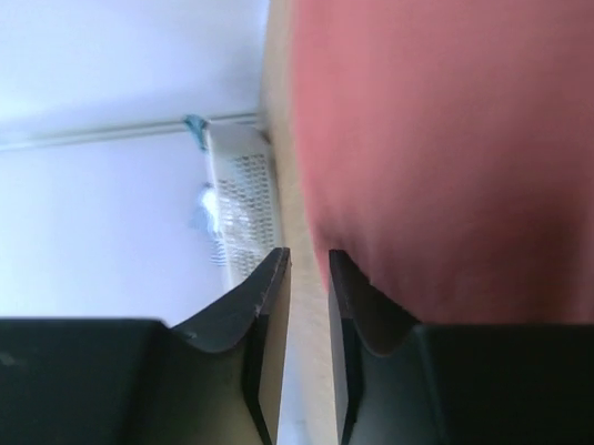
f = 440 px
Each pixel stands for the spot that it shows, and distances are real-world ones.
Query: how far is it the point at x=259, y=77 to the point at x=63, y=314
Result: 25.7in.
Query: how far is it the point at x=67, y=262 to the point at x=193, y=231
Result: 10.8in.
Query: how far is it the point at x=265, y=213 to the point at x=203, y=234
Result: 11.6in.
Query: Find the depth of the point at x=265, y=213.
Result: 30.2in.
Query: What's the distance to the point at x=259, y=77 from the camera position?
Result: 32.1in.
